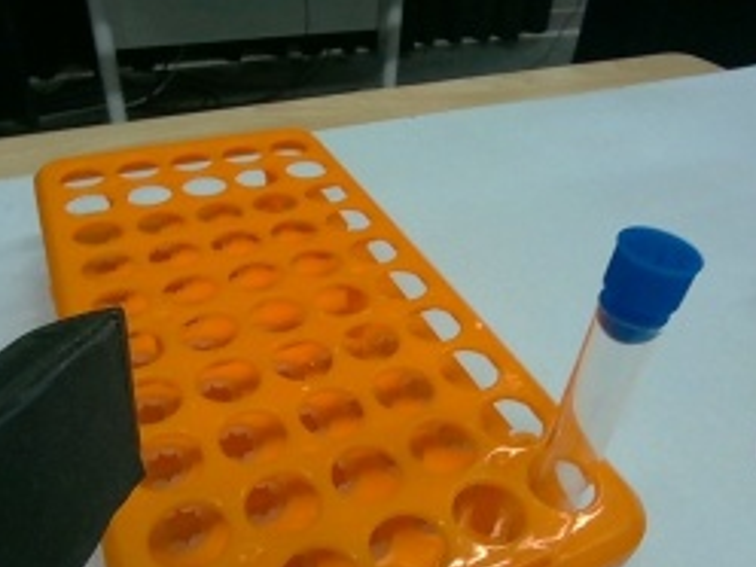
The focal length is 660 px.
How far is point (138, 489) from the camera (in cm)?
16.2
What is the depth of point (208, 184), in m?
0.287
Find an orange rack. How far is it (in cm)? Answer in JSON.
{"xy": [339, 544], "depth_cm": 15.4}
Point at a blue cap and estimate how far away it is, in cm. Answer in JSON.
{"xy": [653, 266], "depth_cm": 12.3}
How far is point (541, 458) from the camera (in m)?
0.167
